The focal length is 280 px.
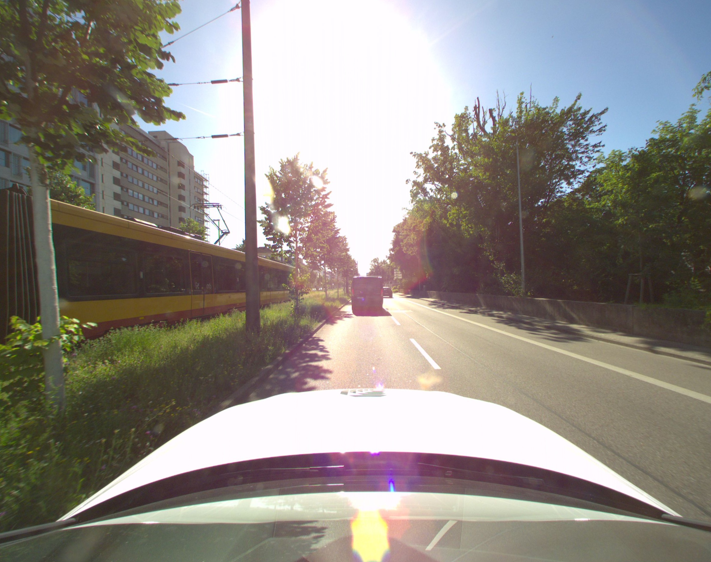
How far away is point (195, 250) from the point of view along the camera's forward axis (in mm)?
10513

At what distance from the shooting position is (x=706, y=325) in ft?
19.0

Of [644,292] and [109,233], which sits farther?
[644,292]

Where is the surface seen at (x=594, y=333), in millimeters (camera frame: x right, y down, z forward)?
(6790, 1481, 7745)

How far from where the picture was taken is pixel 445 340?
7619 millimetres

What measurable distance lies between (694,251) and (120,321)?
15.4 m

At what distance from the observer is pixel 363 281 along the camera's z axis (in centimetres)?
1700

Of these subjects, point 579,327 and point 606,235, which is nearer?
point 579,327

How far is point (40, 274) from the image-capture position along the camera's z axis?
2.89 metres

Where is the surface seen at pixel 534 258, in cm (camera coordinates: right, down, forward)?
(1076, -131, 1642)

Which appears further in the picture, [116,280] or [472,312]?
[472,312]

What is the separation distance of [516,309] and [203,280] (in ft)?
46.0

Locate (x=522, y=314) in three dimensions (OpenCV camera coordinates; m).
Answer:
(7.73, 1.53, 12.63)

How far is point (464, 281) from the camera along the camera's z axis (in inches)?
899

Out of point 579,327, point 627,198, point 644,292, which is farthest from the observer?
point 644,292

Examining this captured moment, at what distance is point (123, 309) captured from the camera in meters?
7.21

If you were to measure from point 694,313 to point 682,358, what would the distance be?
1.49 metres

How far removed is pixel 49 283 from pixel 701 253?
1303 cm

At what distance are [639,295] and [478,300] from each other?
25.1 ft

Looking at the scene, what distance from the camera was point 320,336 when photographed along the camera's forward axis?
8.56 meters

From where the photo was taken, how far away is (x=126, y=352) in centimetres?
515

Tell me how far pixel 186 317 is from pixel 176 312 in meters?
0.63

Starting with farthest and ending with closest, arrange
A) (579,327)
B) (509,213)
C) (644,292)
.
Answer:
(509,213)
(644,292)
(579,327)
